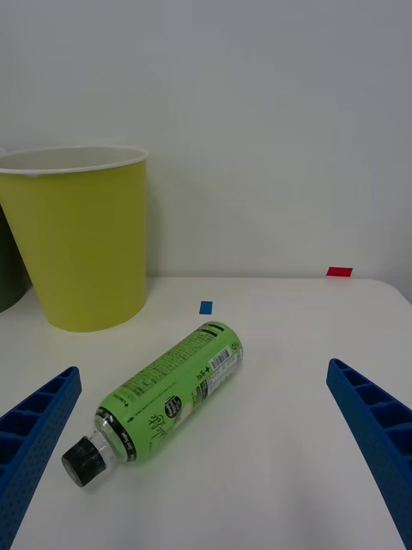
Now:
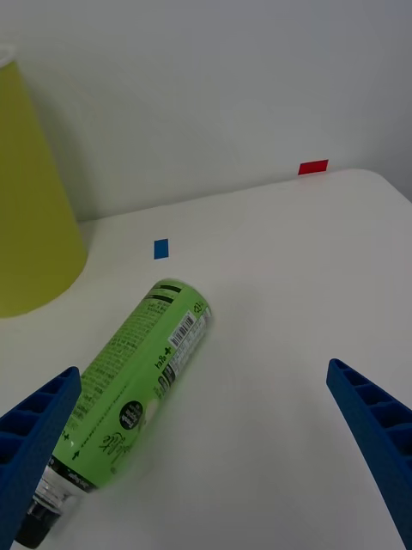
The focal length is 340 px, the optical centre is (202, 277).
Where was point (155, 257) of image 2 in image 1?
[200, 312]
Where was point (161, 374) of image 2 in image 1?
[199, 385]
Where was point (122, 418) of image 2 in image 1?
[166, 405]
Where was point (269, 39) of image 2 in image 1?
[316, 174]
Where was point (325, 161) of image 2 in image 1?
[350, 269]
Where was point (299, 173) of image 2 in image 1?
[328, 274]
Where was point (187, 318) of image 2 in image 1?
[225, 351]
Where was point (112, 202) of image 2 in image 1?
[173, 266]
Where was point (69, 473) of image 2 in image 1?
[122, 432]
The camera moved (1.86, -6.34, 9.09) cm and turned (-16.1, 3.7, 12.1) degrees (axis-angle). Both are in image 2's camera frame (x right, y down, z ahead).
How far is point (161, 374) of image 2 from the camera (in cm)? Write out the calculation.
In image 1: (199, 385)
Lens distortion: small
Corrected for the turn = (199, 385) rotated by (16.1, -3.7, -12.1) degrees = (190, 287)
Parallax in y = 287 − 374 = -87 px
Pixels from centre = 287 − 277 = 10 px
Depth = (focal length × move down − pixels from centre × move ahead) / parallax = (340 × (-6.34) − 10 × 9.09) / (-87) = (-2155.6 − 90.9) / (-87) = -2246.5 / (-87) = 25.8 cm
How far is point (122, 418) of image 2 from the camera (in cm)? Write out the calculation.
In image 1: (166, 405)
Lens distortion: small
Corrected for the turn = (166, 405) rotated by (16.1, -3.7, -12.1) degrees = (163, 312)
Parallax in y = 312 − 418 = -106 px
Pixels from centre = 312 − 277 = 35 px
Depth = (focal length × move down − pixels from centre × move ahead) / parallax = (340 × (-6.34) − 35 × 9.09) / (-106) = (-2155.6 − 318.15) / (-106) = -2473.75 / (-106) = 23.3 cm
